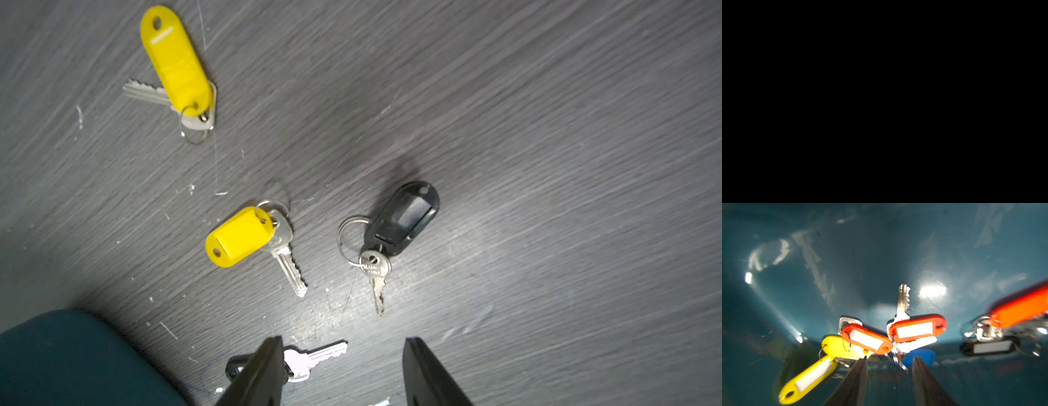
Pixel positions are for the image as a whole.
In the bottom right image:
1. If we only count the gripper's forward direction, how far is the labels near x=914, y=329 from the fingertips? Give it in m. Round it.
The labels near x=914, y=329: 0.02 m.
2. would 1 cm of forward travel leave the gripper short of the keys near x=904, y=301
Yes.
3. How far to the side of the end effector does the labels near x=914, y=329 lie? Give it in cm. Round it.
I'd say 3 cm right.
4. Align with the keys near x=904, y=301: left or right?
Right, I think.
